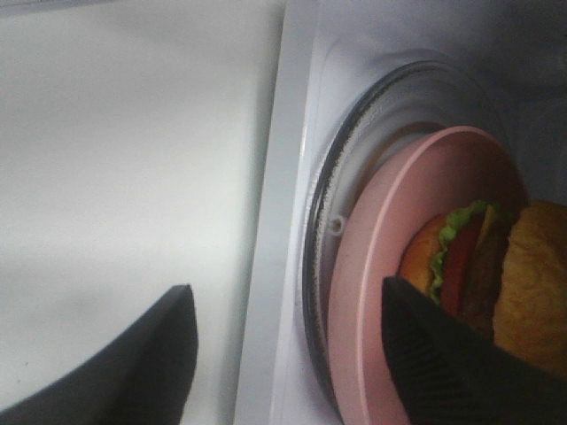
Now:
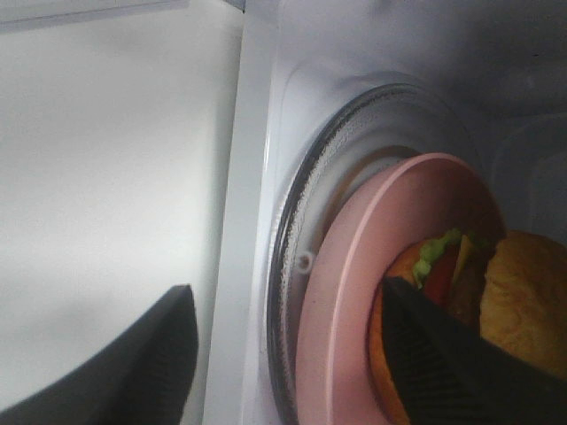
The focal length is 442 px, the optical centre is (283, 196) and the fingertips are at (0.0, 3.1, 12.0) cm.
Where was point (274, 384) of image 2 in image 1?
[309, 343]
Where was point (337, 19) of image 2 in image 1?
out of view
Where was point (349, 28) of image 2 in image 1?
[385, 6]
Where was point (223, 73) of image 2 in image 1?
[265, 50]
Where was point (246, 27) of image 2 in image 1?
[289, 5]
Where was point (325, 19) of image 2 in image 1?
out of view
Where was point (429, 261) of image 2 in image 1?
[454, 228]
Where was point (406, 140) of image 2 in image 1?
[435, 115]
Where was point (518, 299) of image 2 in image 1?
[539, 259]
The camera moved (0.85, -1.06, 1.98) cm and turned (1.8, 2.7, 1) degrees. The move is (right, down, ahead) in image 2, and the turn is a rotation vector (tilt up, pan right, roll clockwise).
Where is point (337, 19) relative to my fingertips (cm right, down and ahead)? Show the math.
Same point in image 1: out of view, so can't triangulate
Depth ≈ 24.2 cm
Right of the camera = (x - centre x) * depth / focal length = (337 - 283) * 24.2 / 442 = 3.0 cm
Down from the camera = (y - centre y) * depth / focal length = (19 - 196) * 24.2 / 442 = -9.7 cm
Offset = (right, down, depth) - fingertips = (3.0, -9.7, 24.2) - (0.0, 3.1, 12.0) = (3.0, -12.8, 12.2) cm
If I closed now, would that point be between the fingertips? no
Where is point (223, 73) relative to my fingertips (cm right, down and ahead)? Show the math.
Same point in image 1: (265, 50)
Lens distortion: small
Corrected for the turn = (265, 50) rotated by (-1.8, -2.7, -1) degrees = (242, 65)
Disparity in x = 242 - 223 = 19 px
Pixels from centre = 242 - 283 = -41 px
Depth = (focal length * move right - pixels from centre * move ahead) / disparity = (442 * 0.85 - (-41) * 1.98) / 19 = (375.7 - (-81.18)) / 19 = 456.88 / 19 = 24.0 cm
Right of the camera = (x - centre x) * depth / focal length = (223 - 283) * 24.0 / 442 = -3.3 cm
Down from the camera = (y - centre y) * depth / focal length = (73 - 196) * 24.0 / 442 = -6.7 cm
Offset = (right, down, depth) - fingertips = (-3.3, -6.7, 24.0) - (0.0, 3.1, 12.0) = (-3.3, -9.8, 12.0) cm
If I closed now, would that point be between the fingertips? no
